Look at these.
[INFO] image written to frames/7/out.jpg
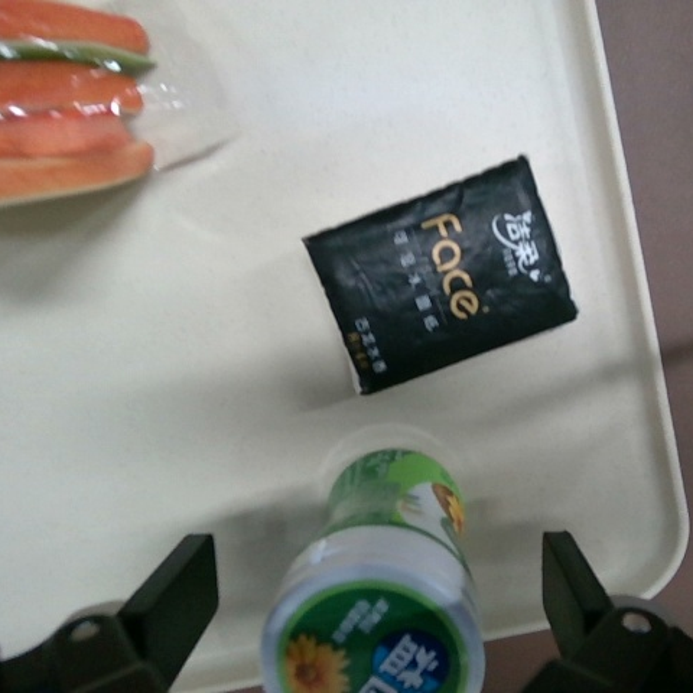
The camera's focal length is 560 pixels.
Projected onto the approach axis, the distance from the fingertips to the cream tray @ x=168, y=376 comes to 5cm.
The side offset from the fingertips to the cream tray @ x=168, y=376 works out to 8cm left.
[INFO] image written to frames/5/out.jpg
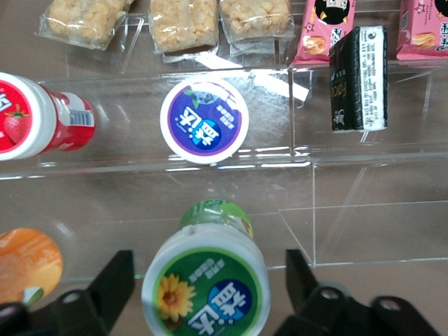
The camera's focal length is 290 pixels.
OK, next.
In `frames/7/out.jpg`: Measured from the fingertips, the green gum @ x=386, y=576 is 3cm away.
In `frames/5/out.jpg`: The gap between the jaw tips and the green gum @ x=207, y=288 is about 3cm.
